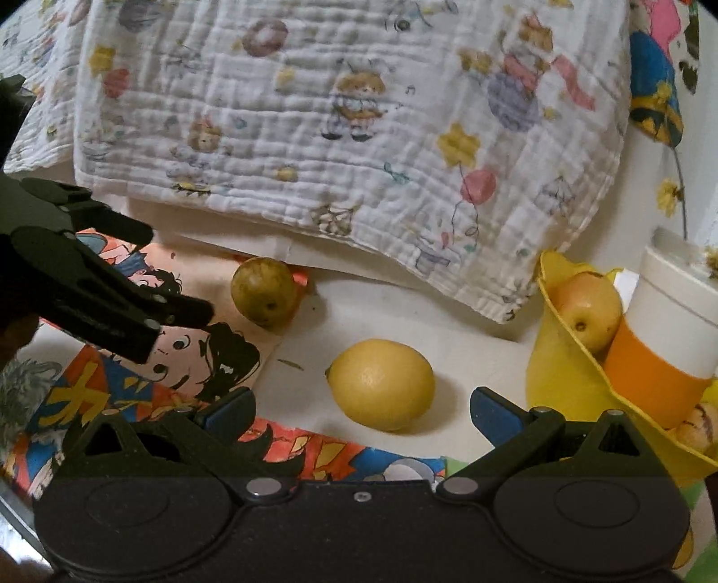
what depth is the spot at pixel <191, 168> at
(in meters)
about 0.233 meters
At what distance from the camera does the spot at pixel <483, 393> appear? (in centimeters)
about 11.7 centimeters
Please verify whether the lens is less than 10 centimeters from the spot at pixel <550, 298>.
no
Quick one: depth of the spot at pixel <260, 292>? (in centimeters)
about 23.6 centimeters
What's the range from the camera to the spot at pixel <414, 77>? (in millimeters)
about 181 millimeters
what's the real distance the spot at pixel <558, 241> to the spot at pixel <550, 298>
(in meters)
about 0.052 meters
